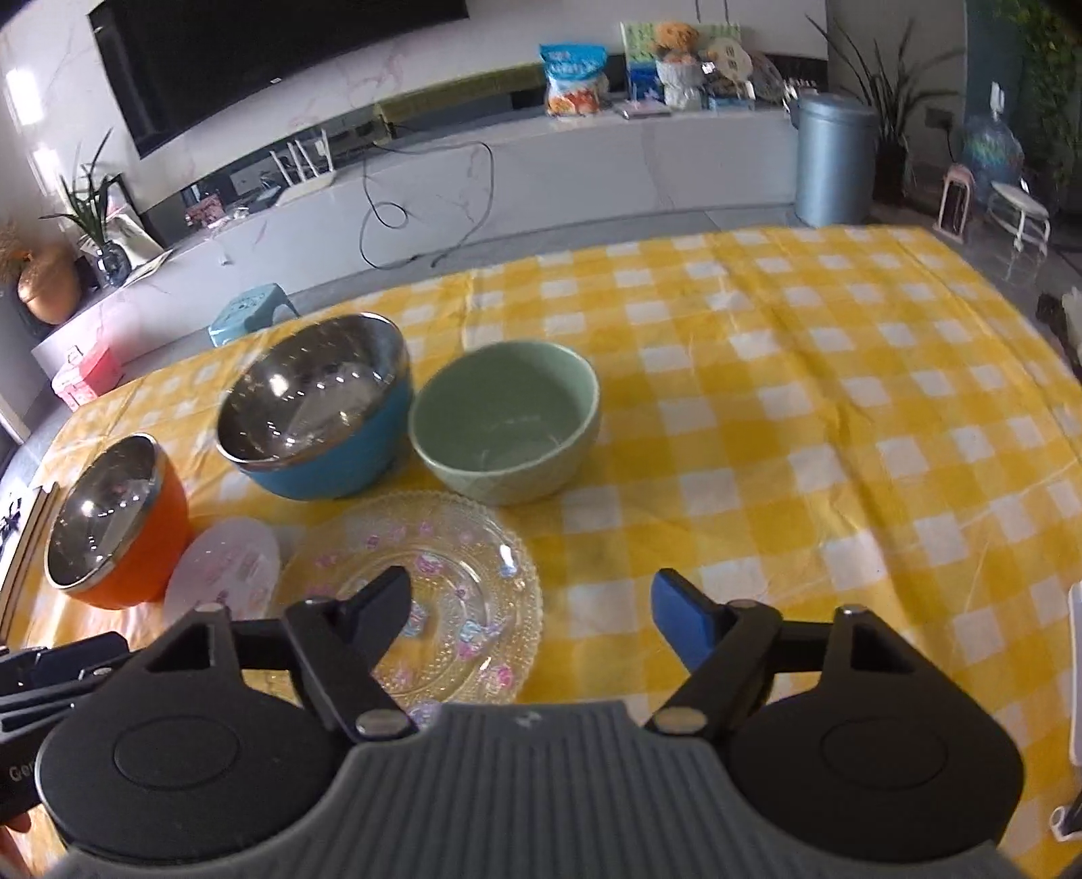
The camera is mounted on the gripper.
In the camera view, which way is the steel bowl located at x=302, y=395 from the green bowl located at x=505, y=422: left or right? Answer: Left.
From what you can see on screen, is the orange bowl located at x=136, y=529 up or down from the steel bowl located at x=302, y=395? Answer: Down.
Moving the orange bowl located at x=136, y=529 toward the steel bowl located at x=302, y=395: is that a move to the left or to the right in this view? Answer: Right.
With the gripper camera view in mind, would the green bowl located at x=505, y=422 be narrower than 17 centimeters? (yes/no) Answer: Yes.
